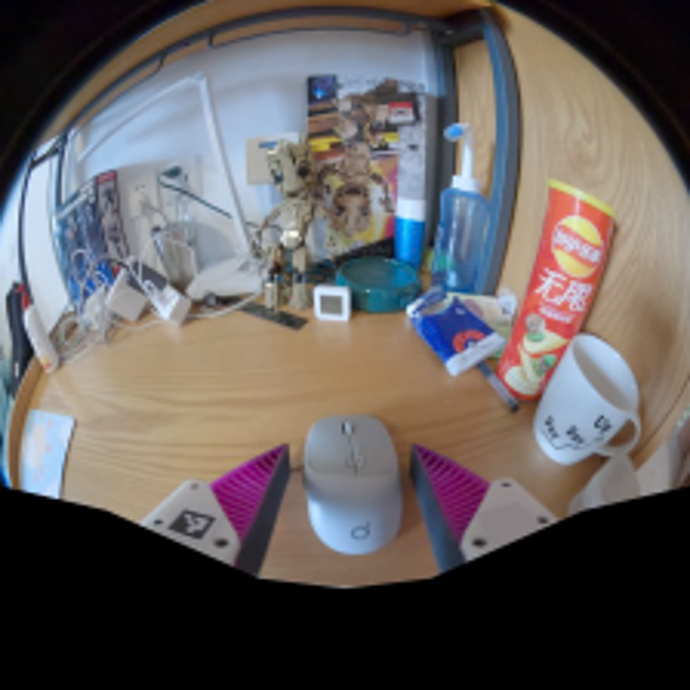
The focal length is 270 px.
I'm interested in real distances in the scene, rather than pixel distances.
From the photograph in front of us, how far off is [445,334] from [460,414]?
9.5 cm

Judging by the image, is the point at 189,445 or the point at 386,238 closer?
the point at 189,445

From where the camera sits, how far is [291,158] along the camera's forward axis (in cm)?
28.8

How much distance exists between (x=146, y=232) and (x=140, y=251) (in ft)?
0.15

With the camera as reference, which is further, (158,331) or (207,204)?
(207,204)

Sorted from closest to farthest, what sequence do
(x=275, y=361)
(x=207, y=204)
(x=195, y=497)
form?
(x=195, y=497) < (x=275, y=361) < (x=207, y=204)

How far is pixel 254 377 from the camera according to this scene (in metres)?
0.27

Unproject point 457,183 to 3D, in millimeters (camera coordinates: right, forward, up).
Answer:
(148, 286, 212)

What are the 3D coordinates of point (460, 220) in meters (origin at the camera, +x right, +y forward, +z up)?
(0.155, 0.313, 0.167)

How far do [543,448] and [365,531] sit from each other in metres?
0.18

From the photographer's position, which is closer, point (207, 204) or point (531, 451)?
point (531, 451)

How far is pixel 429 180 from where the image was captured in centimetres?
38.4

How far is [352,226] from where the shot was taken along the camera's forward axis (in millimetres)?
412

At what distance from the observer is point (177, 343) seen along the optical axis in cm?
31.4

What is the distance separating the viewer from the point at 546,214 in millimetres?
149

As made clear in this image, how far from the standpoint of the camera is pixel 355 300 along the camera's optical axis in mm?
349

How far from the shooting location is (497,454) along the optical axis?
190 mm

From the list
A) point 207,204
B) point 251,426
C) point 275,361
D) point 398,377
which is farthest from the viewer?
point 207,204

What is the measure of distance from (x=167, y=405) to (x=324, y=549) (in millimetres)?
211

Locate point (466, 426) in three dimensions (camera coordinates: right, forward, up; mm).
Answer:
(108, 216, -74)

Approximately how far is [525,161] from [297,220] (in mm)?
327

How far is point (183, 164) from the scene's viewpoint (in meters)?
0.34

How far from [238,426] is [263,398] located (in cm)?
3.8
